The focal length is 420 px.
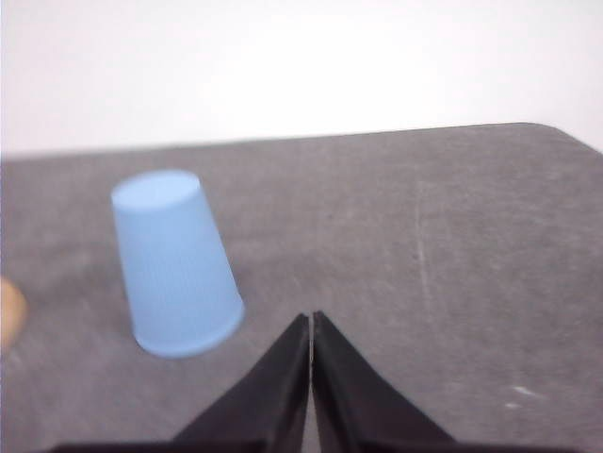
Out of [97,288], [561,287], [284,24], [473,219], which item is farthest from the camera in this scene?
[284,24]

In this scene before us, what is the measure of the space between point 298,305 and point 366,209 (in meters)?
0.172

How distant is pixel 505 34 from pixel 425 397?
591 millimetres

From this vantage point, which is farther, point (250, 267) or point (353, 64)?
point (353, 64)

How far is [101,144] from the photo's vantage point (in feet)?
2.368

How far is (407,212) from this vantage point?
458 millimetres

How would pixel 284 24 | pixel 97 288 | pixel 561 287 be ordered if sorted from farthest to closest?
pixel 284 24
pixel 97 288
pixel 561 287

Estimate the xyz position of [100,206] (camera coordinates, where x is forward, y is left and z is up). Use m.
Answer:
(0.515, 0.252, 0.023)

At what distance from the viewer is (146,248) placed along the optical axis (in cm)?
27.4

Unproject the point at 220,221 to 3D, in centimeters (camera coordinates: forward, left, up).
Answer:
(46.4, 9.8, 0.4)

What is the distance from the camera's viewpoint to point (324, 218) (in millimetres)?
458

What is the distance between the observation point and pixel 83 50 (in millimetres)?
650

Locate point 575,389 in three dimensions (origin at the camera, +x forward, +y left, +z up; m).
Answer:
(0.257, -0.159, -0.098)

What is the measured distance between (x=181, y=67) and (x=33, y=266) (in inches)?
15.32

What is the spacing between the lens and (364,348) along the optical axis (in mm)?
294

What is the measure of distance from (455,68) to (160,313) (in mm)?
584

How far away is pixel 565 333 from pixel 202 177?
0.447 meters

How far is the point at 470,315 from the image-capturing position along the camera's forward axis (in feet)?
1.037

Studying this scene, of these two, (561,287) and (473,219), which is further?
(473,219)

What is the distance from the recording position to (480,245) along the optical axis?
0.395 m

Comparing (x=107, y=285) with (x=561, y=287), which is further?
(x=107, y=285)

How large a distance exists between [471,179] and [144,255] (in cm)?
40.0

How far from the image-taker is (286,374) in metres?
0.089
